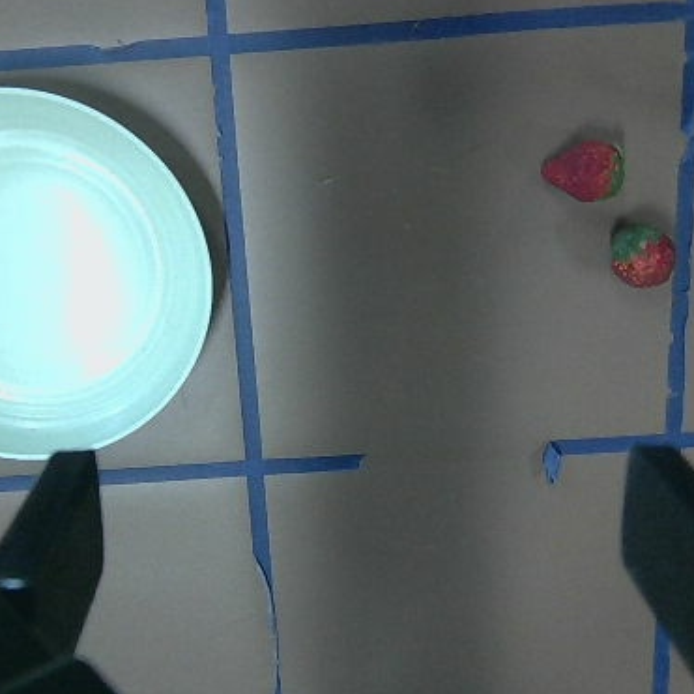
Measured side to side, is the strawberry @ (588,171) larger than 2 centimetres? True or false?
true

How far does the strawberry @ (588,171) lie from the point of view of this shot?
~42.9 centimetres

